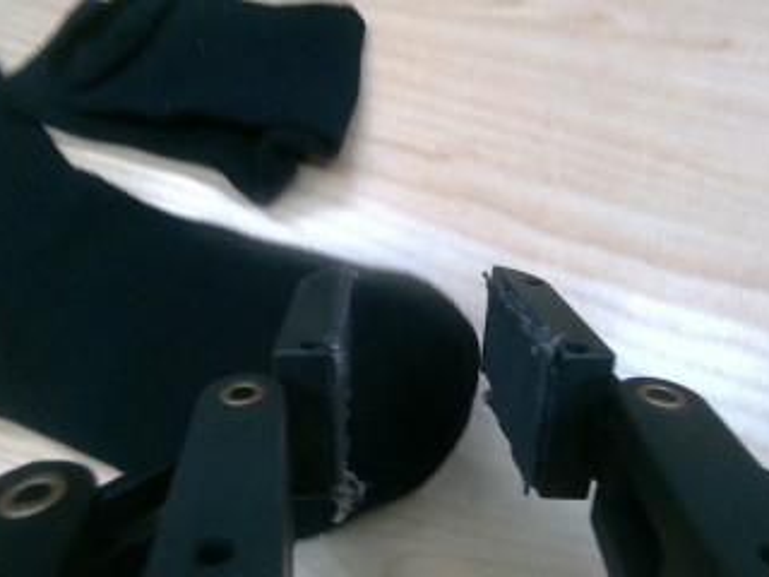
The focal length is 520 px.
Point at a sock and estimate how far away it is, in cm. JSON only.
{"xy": [212, 82], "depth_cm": 19.4}
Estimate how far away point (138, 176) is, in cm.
19.2
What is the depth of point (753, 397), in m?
0.146
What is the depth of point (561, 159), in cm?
18.7
